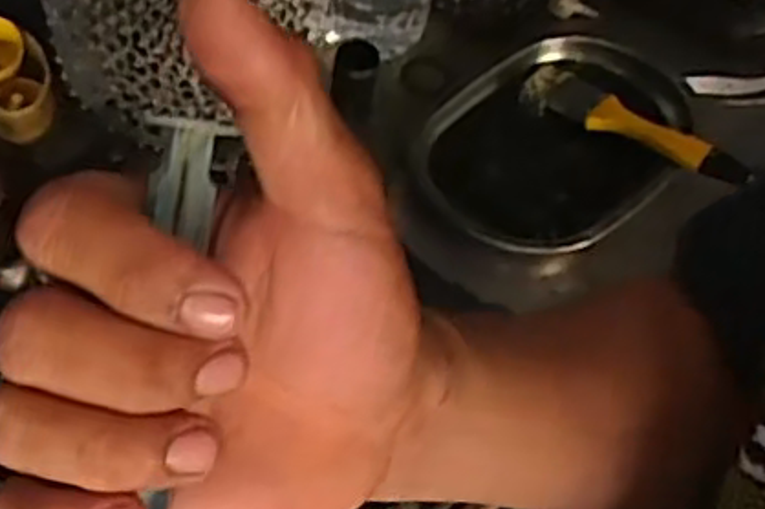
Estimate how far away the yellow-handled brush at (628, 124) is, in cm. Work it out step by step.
Edge pixels: (527, 78), (752, 175)
Real span across the view ~ 17.3 cm
Apparent span = sqrt((752 - 527)**2 + (175 - 78)**2) = 245 px
Focal length ~ 1040 px
Depth = focal length * real span / apparent span = 1040 * 17.3 / 245 = 73.4 cm
